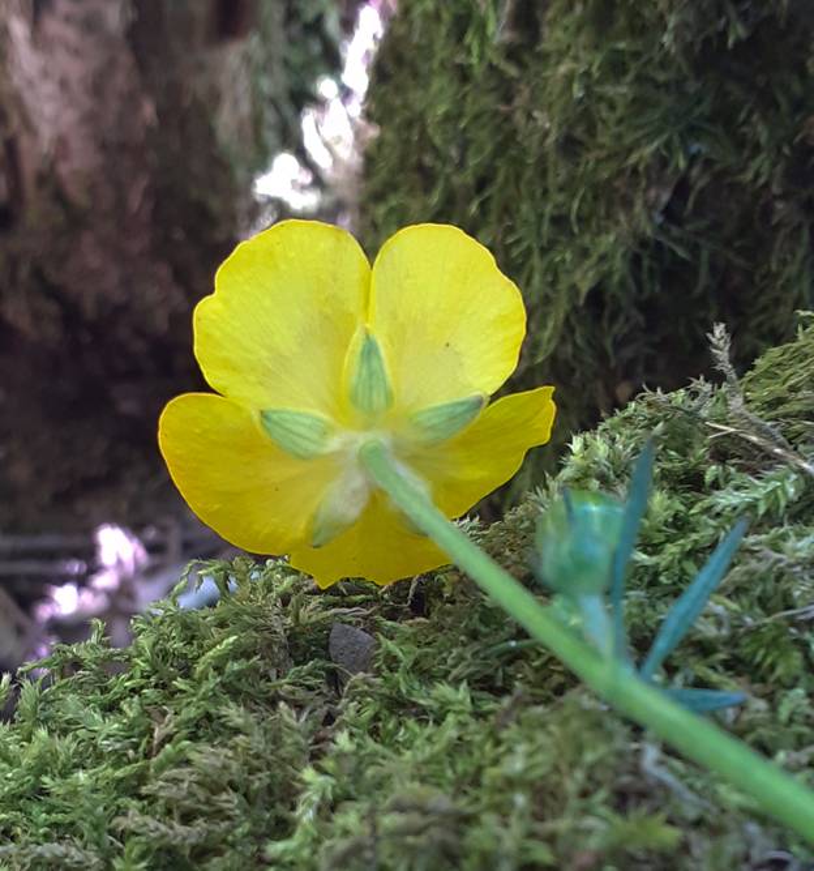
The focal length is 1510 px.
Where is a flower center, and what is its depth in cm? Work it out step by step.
Pixel: (367, 428)
Edge pixels: (309, 530), (482, 395)
Size in the image = √((482 − 309)² + (530 − 395)²) = 219 px
Physical size ≈ 1.4 cm
Distance = focal length × physical size / size in the image = 1510 × 1.4 / 219 = 9.7 cm
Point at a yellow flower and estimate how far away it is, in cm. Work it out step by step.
Pixel: (347, 393)
Edge pixels: (191, 507), (508, 280)
Size in the image = √((508 − 191)² + (507 − 280)²) = 390 px
Physical size ≈ 2.5 cm
Distance = focal length × physical size / size in the image = 1510 × 2.5 / 390 = 9.7 cm
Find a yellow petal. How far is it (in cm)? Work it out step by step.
Pixel: (283, 317)
Edge pixels: (244, 401), (328, 226)
Size in the image = √((328 − 244)² + (401 − 226)²) = 194 px
Physical size ≈ 1.2 cm
Distance = focal length × physical size / size in the image = 1510 × 1.2 / 194 = 9.3 cm
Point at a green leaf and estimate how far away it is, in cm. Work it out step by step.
Pixel: (629, 543)
Edge pixels: (616, 653), (647, 442)
Size in the image = √((647 − 616)² + (653 − 442)²) = 213 px
Physical size ≈ 1.1 cm
Distance = focal length × physical size / size in the image = 1510 × 1.1 / 213 = 7.8 cm
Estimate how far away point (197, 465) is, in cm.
9.4
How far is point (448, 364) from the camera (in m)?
0.096
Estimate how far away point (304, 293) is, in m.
0.095
